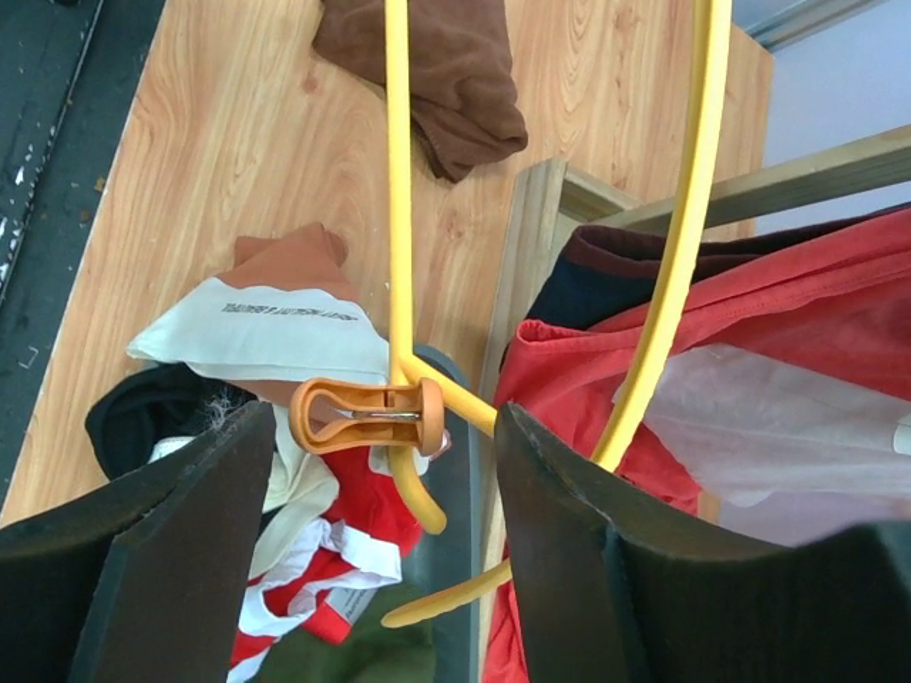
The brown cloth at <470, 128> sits 42.5 centimetres from the gripper's fingertips.
